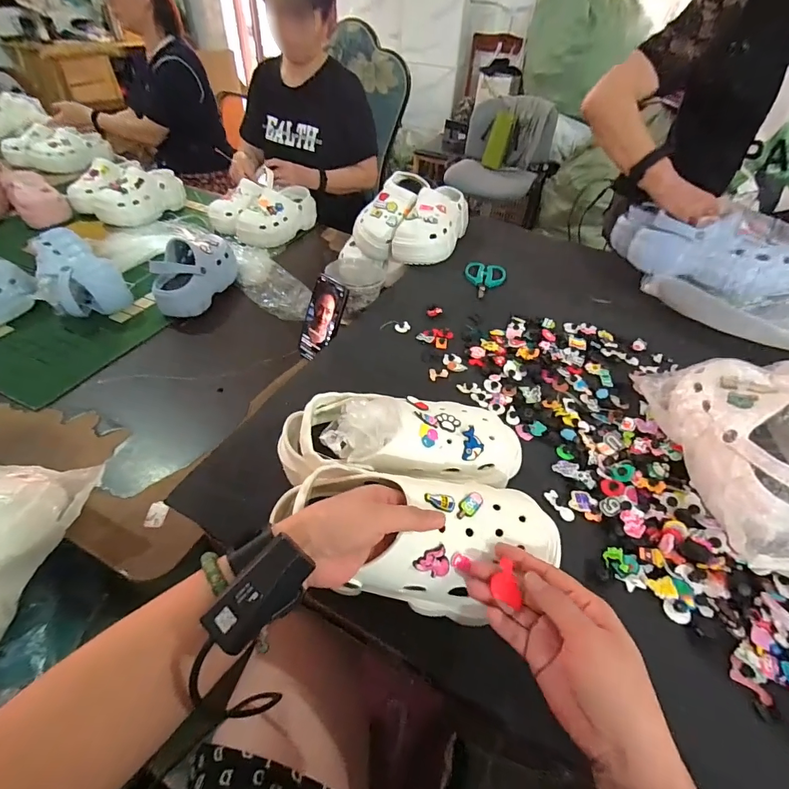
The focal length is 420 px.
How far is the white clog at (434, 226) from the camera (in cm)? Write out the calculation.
Opposite edges: (454, 188), (408, 265)
Real span across the line of sight ≈ 19.8 cm
Apparent span = √((454 - 408)² + (265 - 188)²) = 90 px
Depth = focal length · real span / apparent span = 420 · 19.8 / 90 = 92.4 cm
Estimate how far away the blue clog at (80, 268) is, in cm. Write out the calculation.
Opposite edges: (32, 238), (123, 311)
Real span across the line of sight ≈ 24.4 cm
Apparent span = √((123 - 32)² + (311 - 238)²) = 117 px
Depth = focal length · real span / apparent span = 420 · 24.4 / 117 = 87.6 cm
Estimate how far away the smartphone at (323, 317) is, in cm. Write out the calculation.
Opposite edges: (335, 280), (309, 359)
Real span across the line of sight ≈ 15.9 cm
Apparent span = √((335 - 309)² + (359 - 280)²) = 83 px
Depth = focal length · real span / apparent span = 420 · 15.9 / 83 = 80.5 cm
